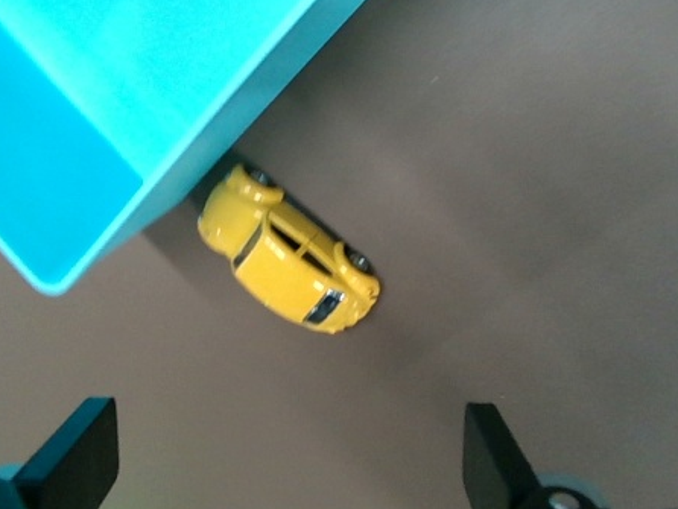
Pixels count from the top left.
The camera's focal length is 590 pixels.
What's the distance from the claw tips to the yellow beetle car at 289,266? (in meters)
0.139 m
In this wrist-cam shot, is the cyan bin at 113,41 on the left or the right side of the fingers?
Left
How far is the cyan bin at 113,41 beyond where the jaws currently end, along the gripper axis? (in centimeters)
17.4 cm
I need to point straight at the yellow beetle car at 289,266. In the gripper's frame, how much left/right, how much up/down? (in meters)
Left by 0.010 m, up by 0.023 m
